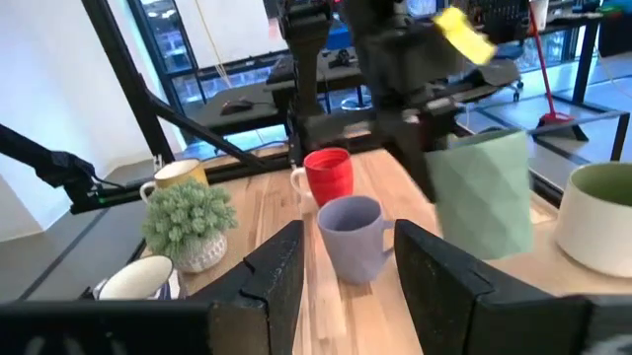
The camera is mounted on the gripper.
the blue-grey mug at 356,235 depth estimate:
394 millimetres
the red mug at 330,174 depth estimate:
551 millimetres
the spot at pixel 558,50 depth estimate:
3450 millimetres
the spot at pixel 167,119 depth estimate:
751 millimetres
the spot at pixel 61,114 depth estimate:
2993 millimetres
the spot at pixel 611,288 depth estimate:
317 millimetres
